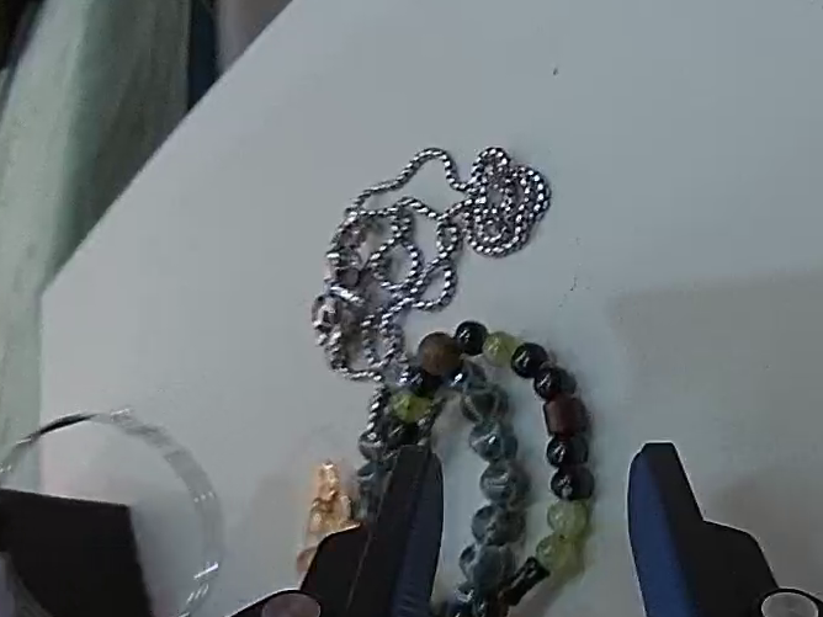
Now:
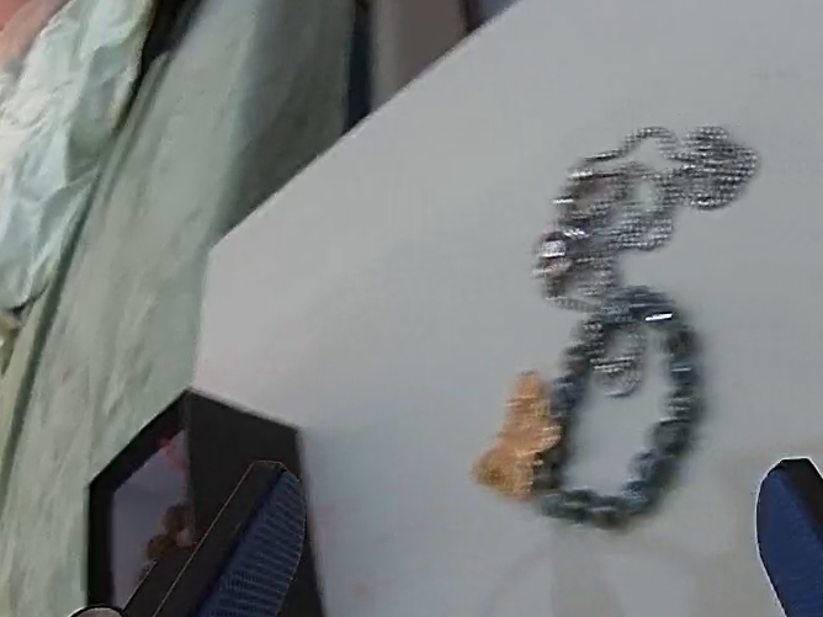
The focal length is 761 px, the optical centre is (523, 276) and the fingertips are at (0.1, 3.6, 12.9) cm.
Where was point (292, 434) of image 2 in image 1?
[124, 514]
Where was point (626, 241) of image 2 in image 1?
[409, 300]
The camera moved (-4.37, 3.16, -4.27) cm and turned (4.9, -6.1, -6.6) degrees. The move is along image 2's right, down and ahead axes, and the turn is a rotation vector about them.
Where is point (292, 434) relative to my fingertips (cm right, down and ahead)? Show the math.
Same point in image 1: (124, 514)
Lens distortion: too large to triangulate
Depth ≈ 31.8 cm
Right of the camera ≈ -10.1 cm
Down from the camera ≈ 6.9 cm
From the fingertips = (right, down, depth) − fingertips = (-10.1, 6.9, 31.8) − (0.1, 3.6, 12.9) = (-10.2, 3.3, 18.9) cm
If I closed now, would that point be between the fingertips? no
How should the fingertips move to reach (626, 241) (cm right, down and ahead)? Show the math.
Same point in image 1: (409, 300)
Lens distortion: small
With the camera's turn undone = (409, 300) rotated by (-4.9, 6.1, 6.6) degrees = (485, 356)
Shift in x = 485 − 626 = -141 px
Pixels from centre = 485 − 523 = -38 px
Depth = (focal length × move right − pixels from centre × move ahead) / shift = (761 × (-4.37) − (-38) × (-4.27)) / (-141) = (-3325.57 − 162.26) / (-141) = -3487.83 / (-141) = 24.7 cm
Right of the camera = (x − centre x) × depth / focal length = (626 − 523) × 24.7 / 761 = 3.3 cm
Down from the camera = (y − centre y) × depth / focal length = (241 − 276) × 24.7 / 761 = -1.1 cm
From the fingertips = (right, down, depth) − fingertips = (3.3, -1.1, 24.7) − (0.1, 3.6, 12.9) = (3.2, -4.7, 11.8) cm
If I closed now, would that point be between the fingertips? no
